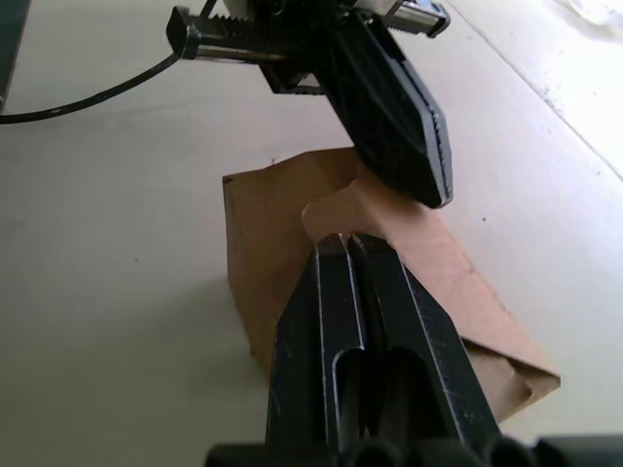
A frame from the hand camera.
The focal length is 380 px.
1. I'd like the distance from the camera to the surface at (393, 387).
6.2 centimetres
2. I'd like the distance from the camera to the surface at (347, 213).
11.4 centimetres
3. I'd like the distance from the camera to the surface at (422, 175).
12.1 centimetres
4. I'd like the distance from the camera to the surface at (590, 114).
28.2 centimetres
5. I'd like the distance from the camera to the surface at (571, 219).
22.4 centimetres
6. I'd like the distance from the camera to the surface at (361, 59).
12.5 centimetres
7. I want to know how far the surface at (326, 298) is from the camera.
6.8 centimetres
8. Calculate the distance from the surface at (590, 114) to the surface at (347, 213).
27.4 centimetres
